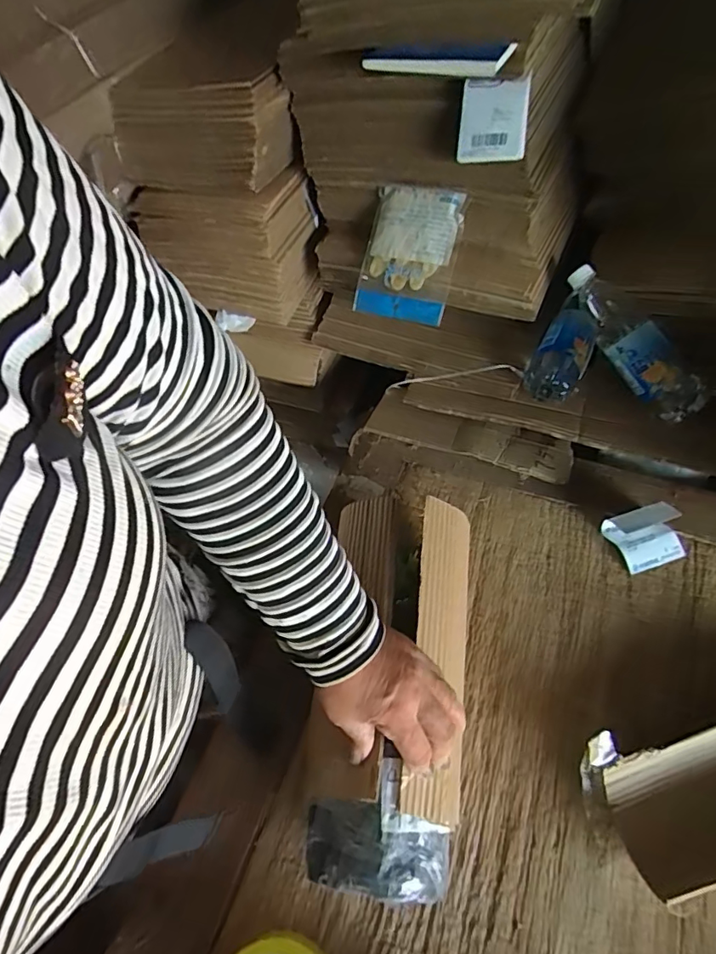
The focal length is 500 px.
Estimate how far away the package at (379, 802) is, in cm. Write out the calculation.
Edges: (389, 496), (374, 899)
Actual size ≈ 38.3 cm
Size in the image = √((389 − 374)² + (899 − 496)²) = 403 px
Distance = focal length × actual size ÷ size in the image = 500 × 38.3 ÷ 403 = 47.5 cm
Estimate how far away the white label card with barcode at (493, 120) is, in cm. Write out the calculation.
Edges: (493, 80), (493, 163)
Actual size ≈ 10.2 cm
Size in the image = 163 − 80 = 83 px
Distance = focal length × actual size ÷ size in the image = 500 × 10.2 ÷ 83 = 61.4 cm
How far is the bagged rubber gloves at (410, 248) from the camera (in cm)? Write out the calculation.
Edges: (425, 188), (396, 319)
Actual size ≈ 19.5 cm
Size in the image = √((425 − 396)² + (319 − 188)²) = 134 px
Distance = focal length × actual size ÷ size in the image = 500 × 19.5 ÷ 134 = 72.8 cm
